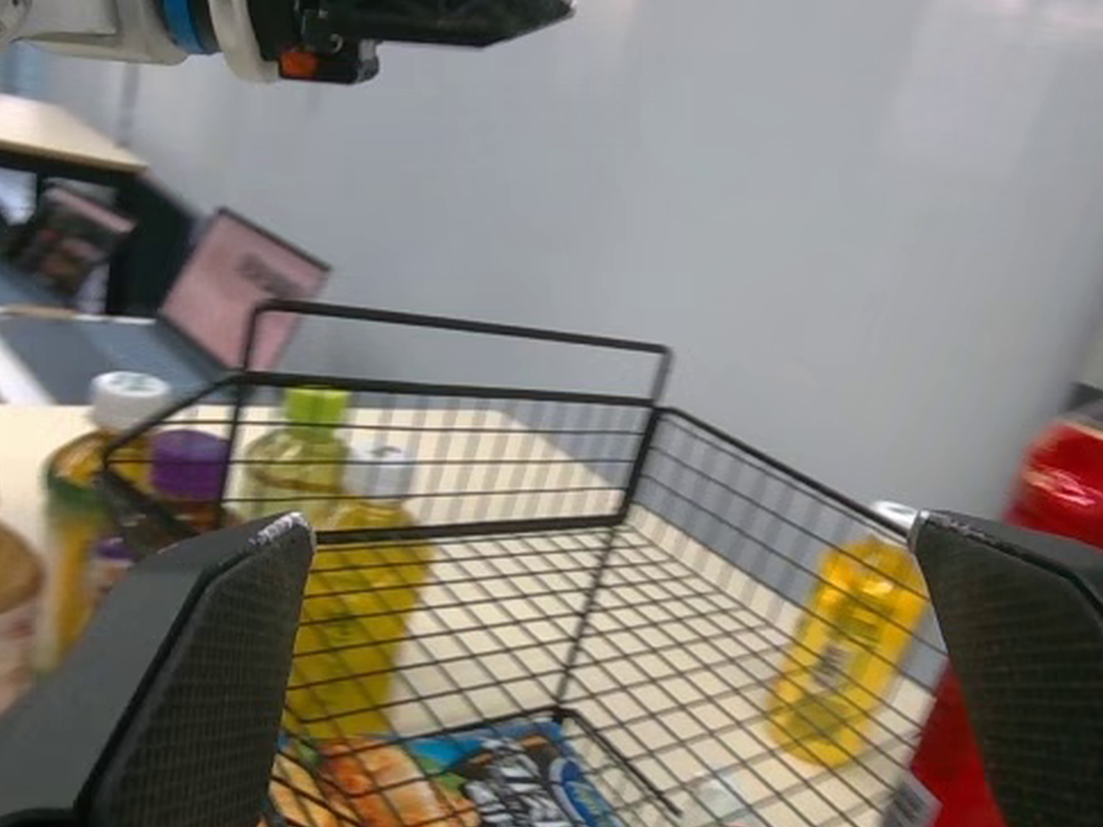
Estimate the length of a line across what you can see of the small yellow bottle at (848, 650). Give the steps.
True span: about 5.7 cm
Opposite edges: (798, 629), (894, 670)
Apparent span = sqrt((894 - 798)^2 + (670 - 629)^2) = 104 px
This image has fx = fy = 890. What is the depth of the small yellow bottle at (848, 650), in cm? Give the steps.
Distance from the camera = focal length * true span / apparent span = 890 * 5.7 / 104 = 48.8 cm
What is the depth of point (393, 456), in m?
0.360
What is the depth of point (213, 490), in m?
0.330
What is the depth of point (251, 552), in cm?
8.4
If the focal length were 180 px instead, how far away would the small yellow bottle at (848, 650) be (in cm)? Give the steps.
Distance from the camera = focal length * true span / apparent span = 180 * 5.7 / 104 = 9.9 cm
